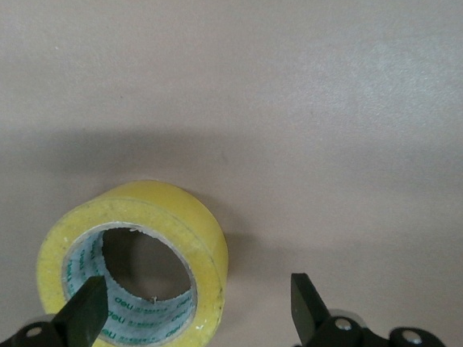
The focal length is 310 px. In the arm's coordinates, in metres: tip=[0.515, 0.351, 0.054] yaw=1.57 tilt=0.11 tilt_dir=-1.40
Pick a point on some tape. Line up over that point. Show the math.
Tape: at (194, 238)
Spot straight below the gripper: (199, 280)
Gap right in the picture ≈ -0.002 m
Gap up in the picture ≈ 0.024 m
Picture right, in the arm's axes = (cos(yaw), sin(yaw)) = (cos(1.57), sin(1.57)) = (0.001, 1.000)
Picture up, in the arm's axes = (-sin(yaw), cos(yaw)) = (-1.000, 0.001)
Move = gap right · picture right + gap up · picture up = -0.002 · (0.001, 1.000) + 0.024 · (-1.000, 0.001) = (-0.024, -0.002) m
Goal = tip + move = (0.515, 0.351) + (-0.024, -0.002) = (0.491, 0.349) m
Distance to move = √((-0.024)² + (-0.002)²) = 0.024 m
Lined up before moving (within 0.02 m)? 0.024 ≥ 0.02, so no
